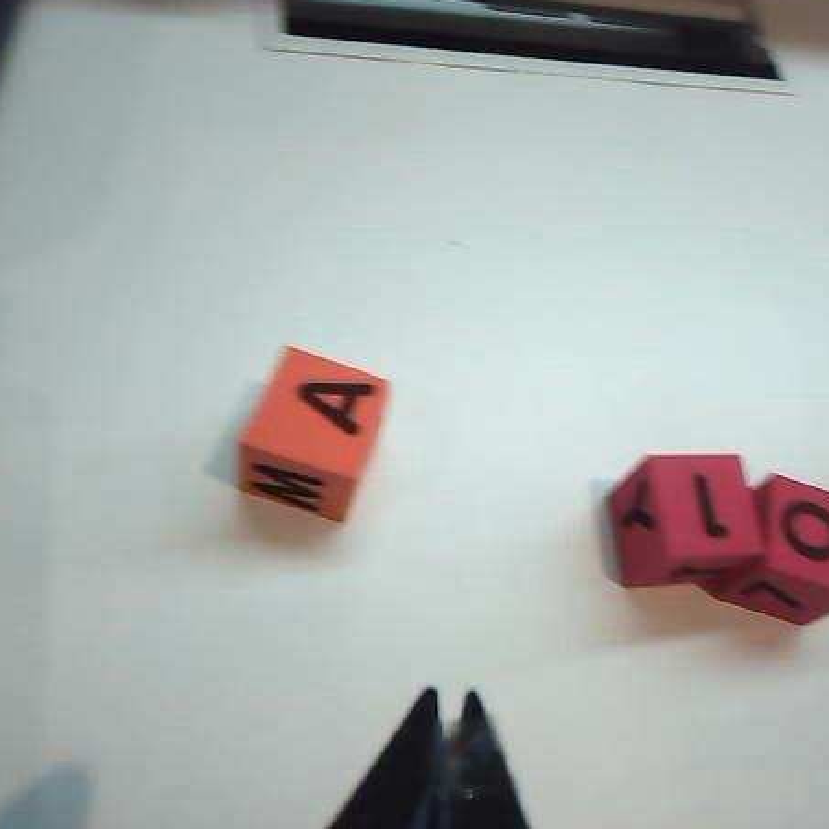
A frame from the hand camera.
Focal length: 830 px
If the pink block located at (684, 507) were dragged vertically to the bottom of the photo, would the bottom-right quarter contain it?
Yes
Someone behind the camera is looking at the orange block located at (306, 441). Which way should they turn their head to see the pink block located at (684, 507), right or left?
Right
